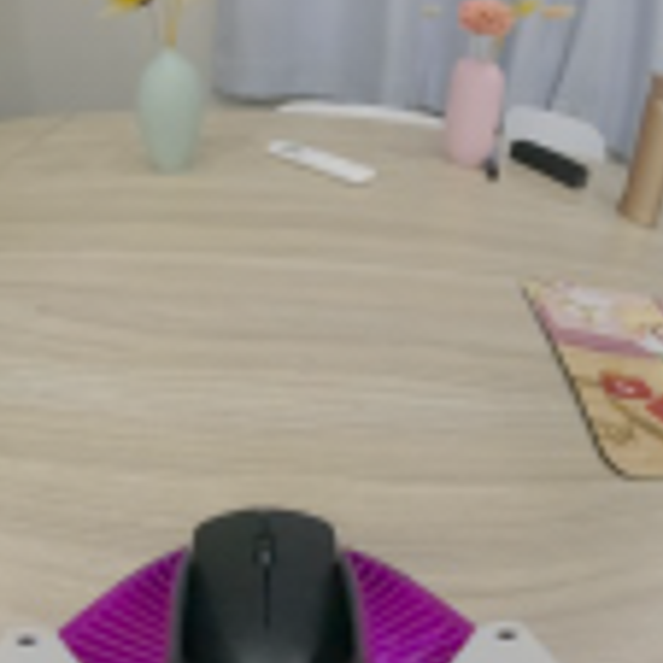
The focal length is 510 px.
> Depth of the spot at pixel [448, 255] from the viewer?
Its depth is about 432 mm.
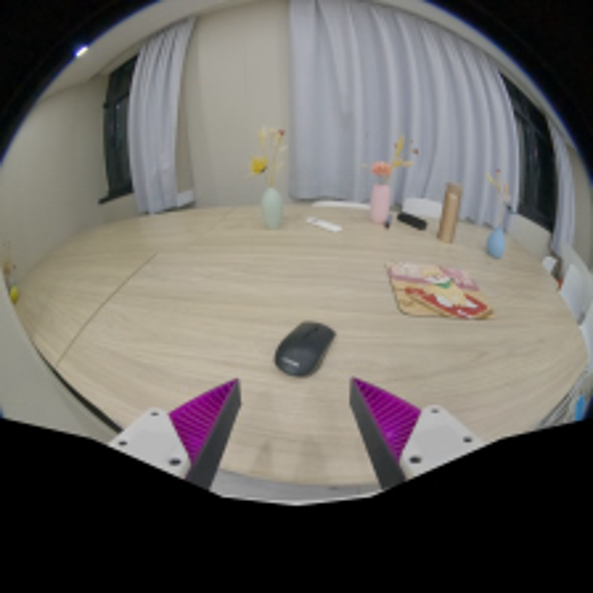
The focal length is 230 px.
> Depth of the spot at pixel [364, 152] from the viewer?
Its depth is about 1029 mm.
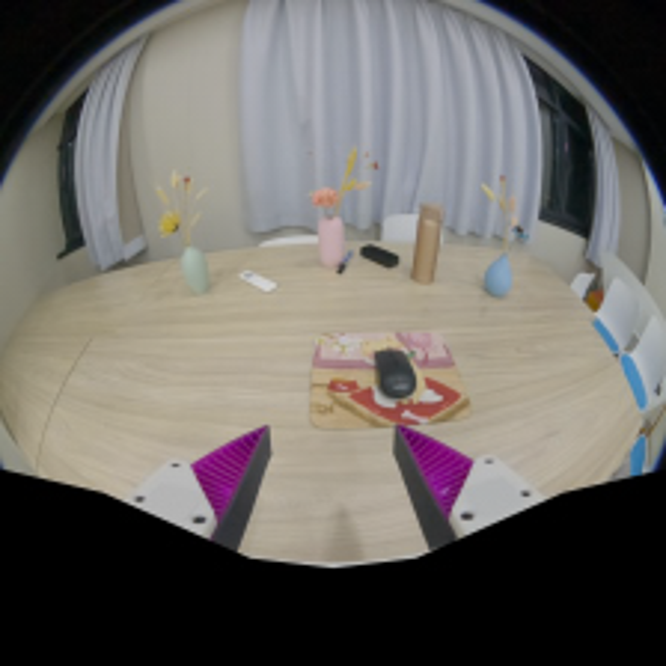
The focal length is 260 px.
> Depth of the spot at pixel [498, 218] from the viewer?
Its depth is about 1191 mm.
